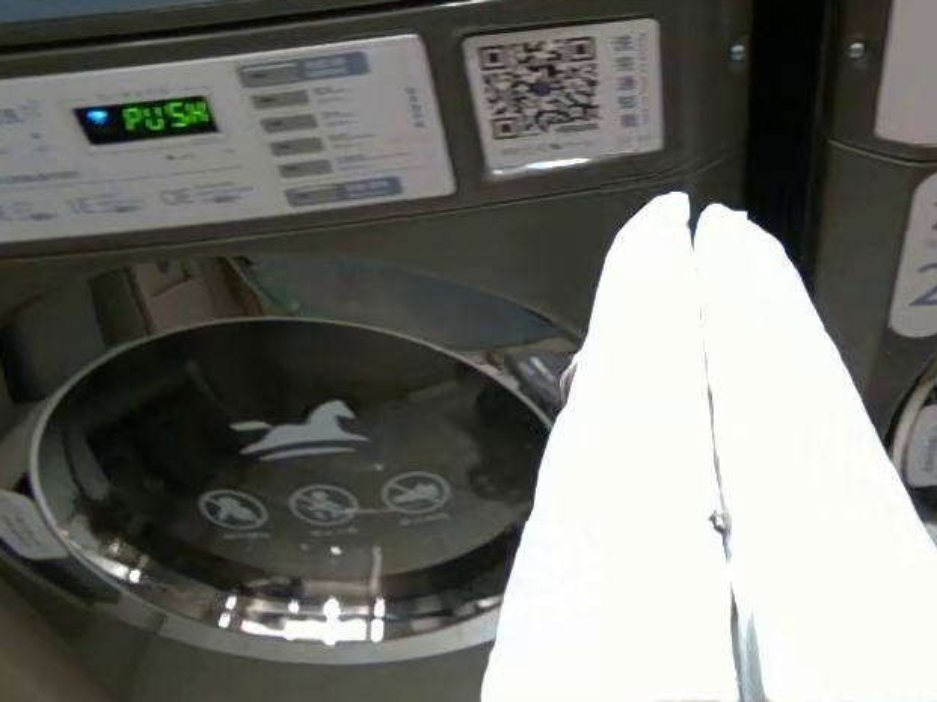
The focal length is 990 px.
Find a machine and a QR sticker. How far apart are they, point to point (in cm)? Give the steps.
Machine: at (187, 67), depth ~ 49.9 cm
QR sticker: at (571, 77), depth ~ 53.2 cm
Offset across the image ~ 19.3 cm
Depth offset = 53.2 - 49.9 = 3.3 cm
Distance = sqrt(offset across the image**2 + depth offset**2) = sqrt(19.3**2 + 3.3**2) = 19.6 cm
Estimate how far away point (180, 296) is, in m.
0.630
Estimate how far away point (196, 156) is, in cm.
53.8
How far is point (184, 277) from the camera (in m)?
0.618
